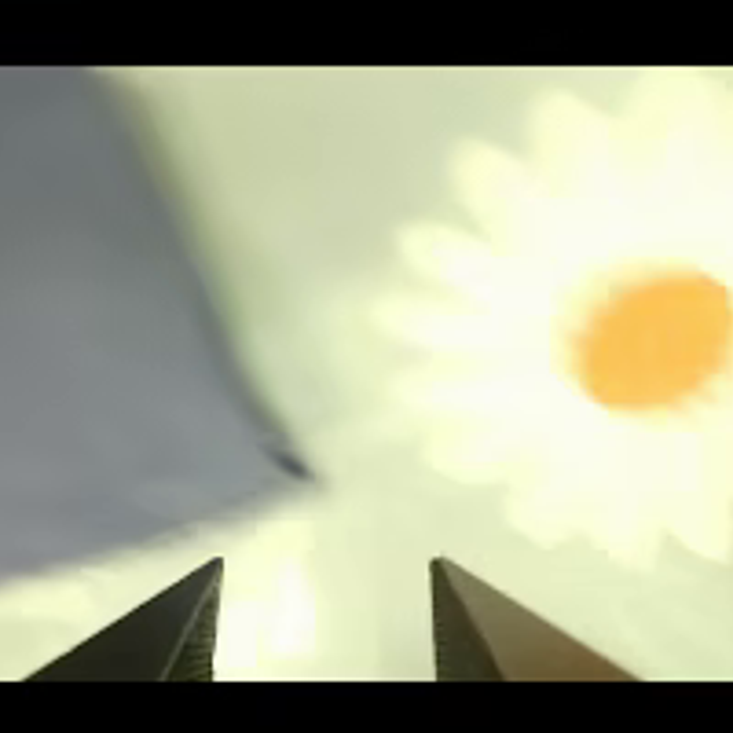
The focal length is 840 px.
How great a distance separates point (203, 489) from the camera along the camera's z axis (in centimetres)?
28.9

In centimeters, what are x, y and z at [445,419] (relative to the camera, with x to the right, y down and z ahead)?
(2.4, 1.6, 25.6)

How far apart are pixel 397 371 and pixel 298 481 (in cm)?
5.5

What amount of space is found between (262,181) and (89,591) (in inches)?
7.29

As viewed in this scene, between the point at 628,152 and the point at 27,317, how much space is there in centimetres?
18.9

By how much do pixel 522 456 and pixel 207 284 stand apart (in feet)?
0.357

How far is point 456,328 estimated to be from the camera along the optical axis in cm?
24.4

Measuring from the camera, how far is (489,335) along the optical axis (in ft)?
0.796

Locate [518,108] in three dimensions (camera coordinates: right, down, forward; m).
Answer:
(0.038, -0.064, 0.217)

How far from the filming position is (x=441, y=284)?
239 millimetres

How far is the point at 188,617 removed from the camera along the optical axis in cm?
15.3

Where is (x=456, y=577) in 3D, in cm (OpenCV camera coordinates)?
(1.9, 4.5, 17.9)

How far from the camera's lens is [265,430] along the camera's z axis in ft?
0.893

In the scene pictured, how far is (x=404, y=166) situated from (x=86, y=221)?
0.326ft

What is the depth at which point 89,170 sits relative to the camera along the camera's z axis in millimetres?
248

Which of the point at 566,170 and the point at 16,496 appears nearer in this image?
the point at 566,170

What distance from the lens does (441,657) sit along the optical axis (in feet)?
0.600

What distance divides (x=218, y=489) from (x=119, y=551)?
0.186ft

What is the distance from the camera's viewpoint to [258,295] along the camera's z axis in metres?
0.252

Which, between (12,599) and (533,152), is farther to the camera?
(12,599)

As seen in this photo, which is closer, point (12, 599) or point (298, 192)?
point (298, 192)
